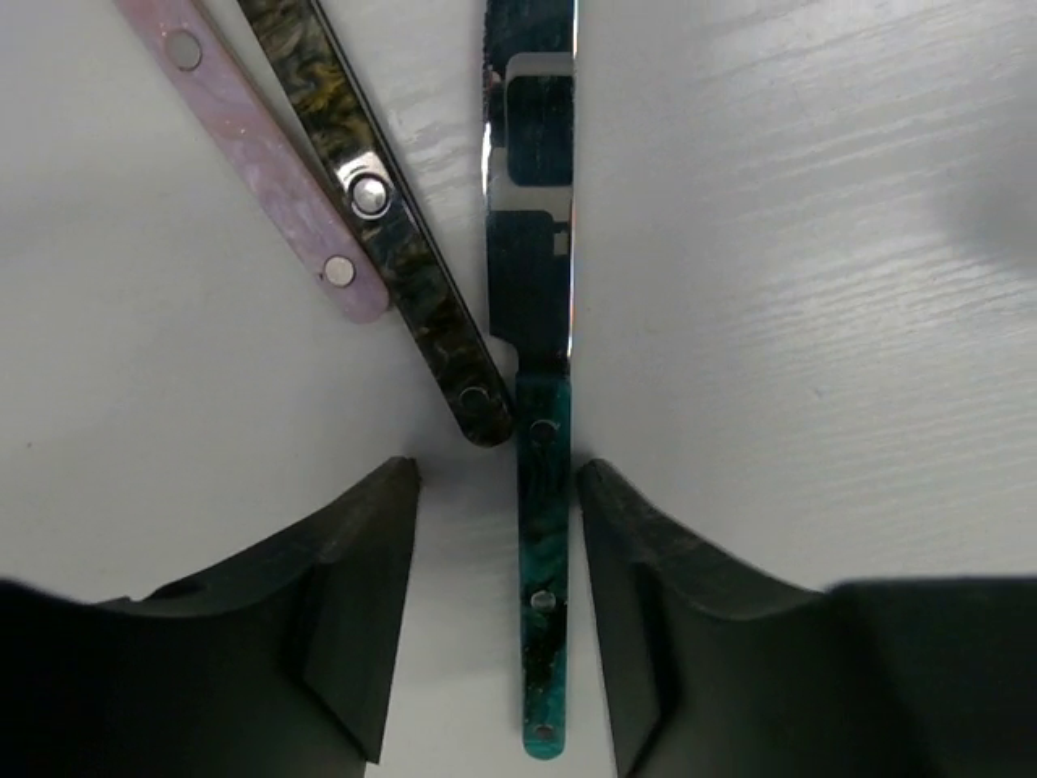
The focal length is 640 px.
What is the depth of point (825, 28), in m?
0.11
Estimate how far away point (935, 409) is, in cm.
14.1
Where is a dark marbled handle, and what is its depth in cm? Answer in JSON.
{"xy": [294, 33], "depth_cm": 11.1}
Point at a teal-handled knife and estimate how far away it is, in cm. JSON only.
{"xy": [530, 33], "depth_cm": 11.4}
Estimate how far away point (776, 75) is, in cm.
11.6
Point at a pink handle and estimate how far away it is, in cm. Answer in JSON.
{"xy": [174, 28], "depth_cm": 11.2}
